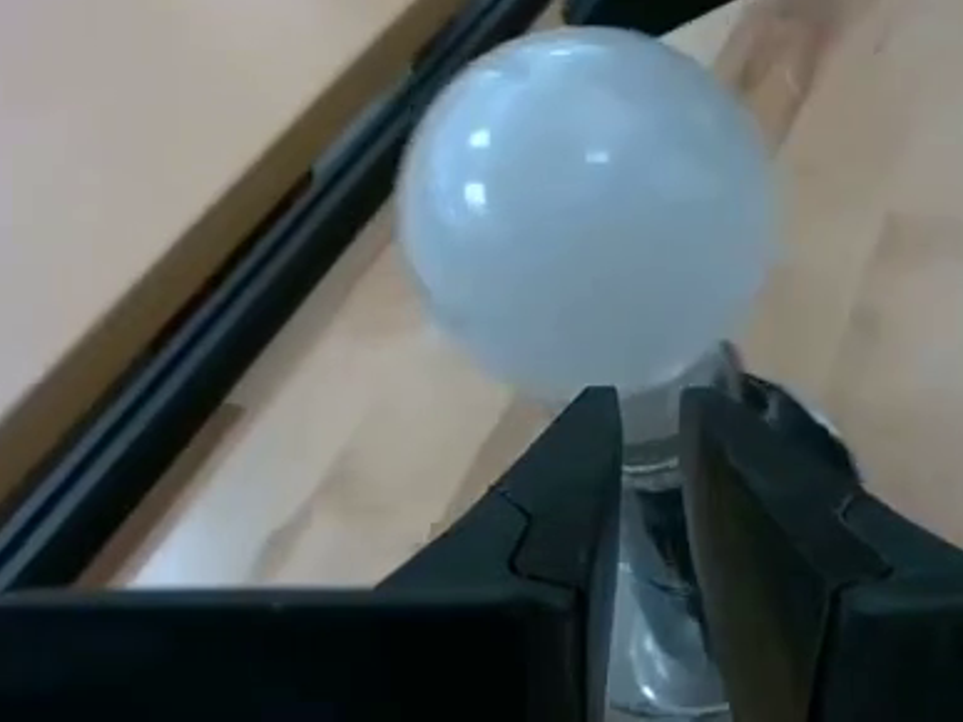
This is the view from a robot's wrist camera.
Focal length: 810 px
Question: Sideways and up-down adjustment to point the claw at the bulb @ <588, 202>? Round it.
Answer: 1cm left, 3cm up

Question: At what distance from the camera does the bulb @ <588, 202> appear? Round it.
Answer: About 10cm

